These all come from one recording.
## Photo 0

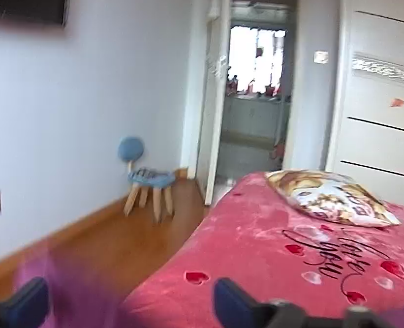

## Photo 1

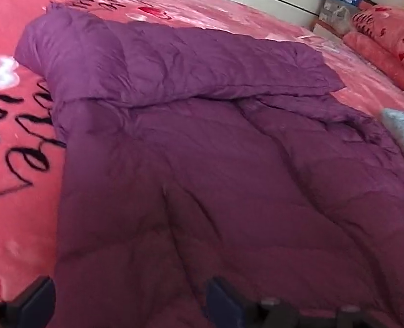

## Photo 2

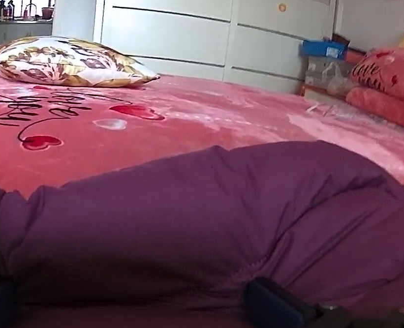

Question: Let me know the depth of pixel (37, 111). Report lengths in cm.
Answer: Estimated at 48 cm.

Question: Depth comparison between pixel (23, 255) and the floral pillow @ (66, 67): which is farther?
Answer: The floral pillow @ (66, 67) is the more distant one.

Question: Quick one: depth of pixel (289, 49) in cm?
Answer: 228 cm from the camera.

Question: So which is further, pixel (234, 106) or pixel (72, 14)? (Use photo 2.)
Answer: Pixel (72, 14) is further away.

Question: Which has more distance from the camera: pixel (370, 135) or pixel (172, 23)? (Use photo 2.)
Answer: Pixel (172, 23), it's more distant.

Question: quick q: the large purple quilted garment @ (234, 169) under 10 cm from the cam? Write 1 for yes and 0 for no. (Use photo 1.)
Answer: 0

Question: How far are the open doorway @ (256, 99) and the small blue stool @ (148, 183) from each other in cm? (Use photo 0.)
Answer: Roughly 156 cm in a straight line.

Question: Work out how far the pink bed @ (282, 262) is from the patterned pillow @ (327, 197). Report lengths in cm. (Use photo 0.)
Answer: It's about 39 cm.

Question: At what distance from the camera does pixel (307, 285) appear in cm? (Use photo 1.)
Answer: Pixel (307, 285) sits about 24 cm away.

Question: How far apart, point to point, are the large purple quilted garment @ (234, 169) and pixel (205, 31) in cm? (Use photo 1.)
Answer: Around 25 cm.

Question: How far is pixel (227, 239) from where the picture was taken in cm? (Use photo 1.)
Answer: I'd say 25 cm.

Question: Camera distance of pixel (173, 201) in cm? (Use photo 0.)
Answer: Maybe 236 cm.

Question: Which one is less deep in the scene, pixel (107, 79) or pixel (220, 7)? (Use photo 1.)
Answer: The nearer one is pixel (107, 79).

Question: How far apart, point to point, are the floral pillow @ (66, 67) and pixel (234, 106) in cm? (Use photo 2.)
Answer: It comes to 36 cm.

